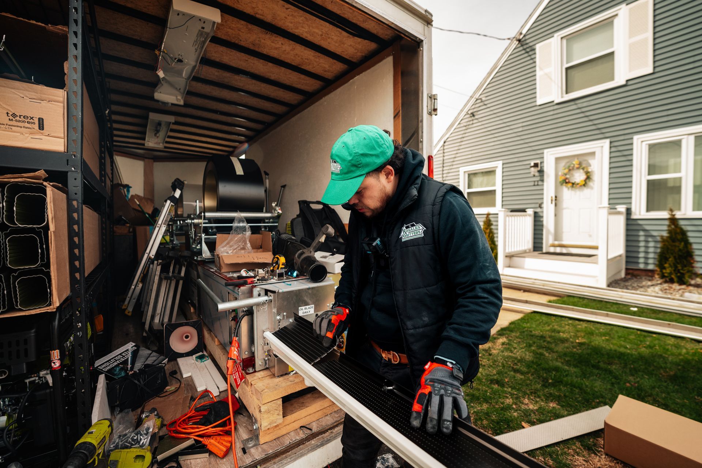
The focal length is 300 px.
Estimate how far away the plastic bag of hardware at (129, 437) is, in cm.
190.7
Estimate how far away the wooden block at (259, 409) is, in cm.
199.3
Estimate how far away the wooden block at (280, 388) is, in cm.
206.8
